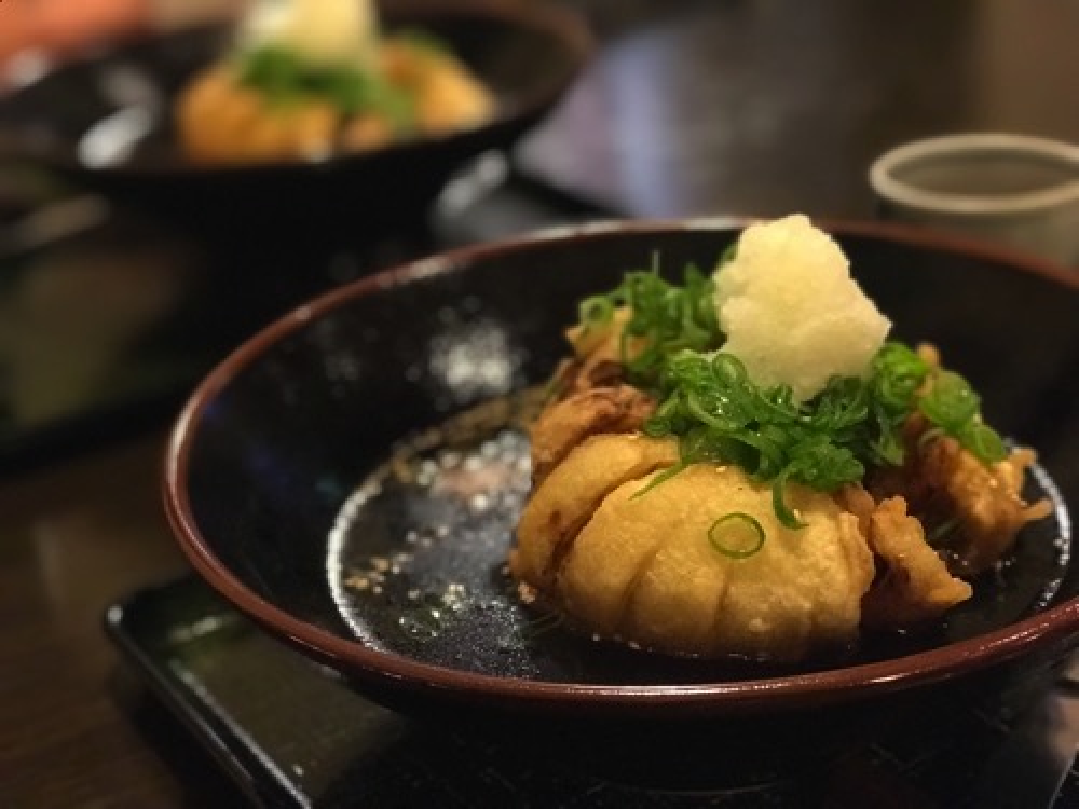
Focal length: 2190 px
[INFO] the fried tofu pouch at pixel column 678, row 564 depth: 43 centimetres
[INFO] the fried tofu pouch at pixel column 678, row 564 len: 7 centimetres
